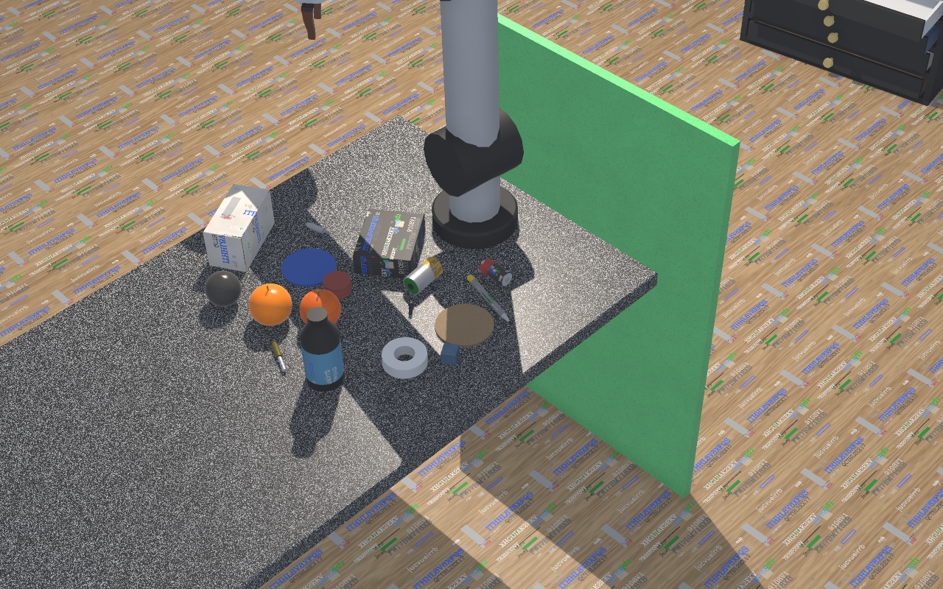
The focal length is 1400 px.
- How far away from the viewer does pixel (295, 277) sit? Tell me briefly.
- Measured from the camera, pixel (295, 277) is 2.24 m away.
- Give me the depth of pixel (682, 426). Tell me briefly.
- The range from the camera to pixel (682, 426) is 2.68 m.
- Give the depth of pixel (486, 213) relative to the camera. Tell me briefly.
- From the viewpoint of this photo, pixel (486, 213) is 2.28 m away.
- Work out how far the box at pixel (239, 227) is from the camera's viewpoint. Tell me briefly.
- The box at pixel (239, 227) lies at roughly 2.23 m from the camera.
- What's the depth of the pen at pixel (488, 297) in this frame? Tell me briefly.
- Along the camera's viewing axis, the pen at pixel (488, 297) is 2.19 m out.
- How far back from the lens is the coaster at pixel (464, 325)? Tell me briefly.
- From where the picture was taken, the coaster at pixel (464, 325) is about 2.16 m away.
